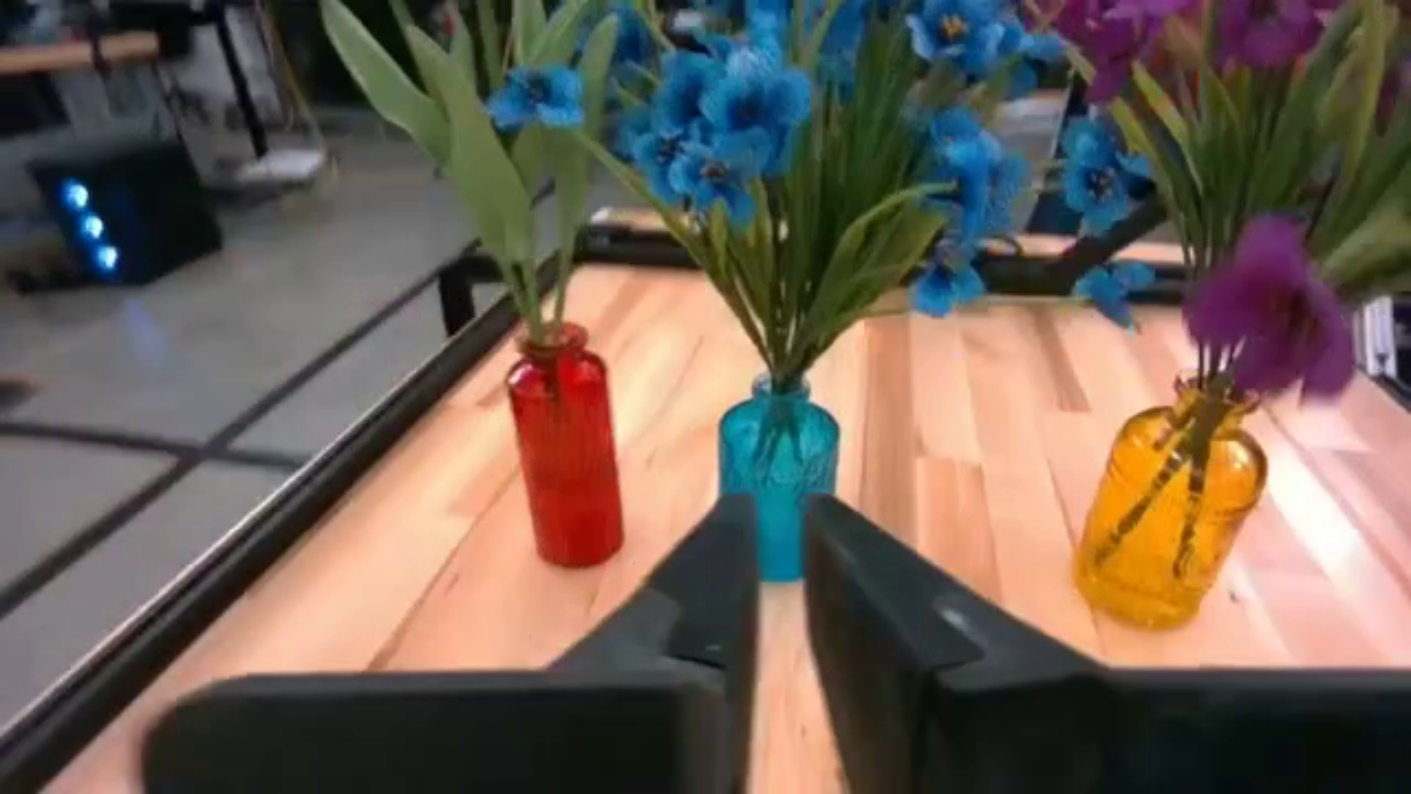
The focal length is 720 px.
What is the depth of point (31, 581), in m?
1.571
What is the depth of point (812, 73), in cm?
25.0
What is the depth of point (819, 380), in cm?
58.1
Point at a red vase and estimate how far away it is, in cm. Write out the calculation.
Pixel: (567, 451)
Opposite edges: (520, 453), (613, 436)
Size in the image = sqrt((613 - 520)^2 + (453 - 436)^2) = 95 px
Physical size: about 4.9 cm
Depth = focal length * physical size / size in the image = 720 * 4.9 / 95 = 37.1 cm
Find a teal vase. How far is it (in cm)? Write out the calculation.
Pixel: (777, 466)
Opposite edges: (719, 479), (834, 479)
Size in the image = 834 - 719 = 115 px
Physical size: about 6.0 cm
Depth = focal length * physical size / size in the image = 720 * 6.0 / 115 = 37.6 cm
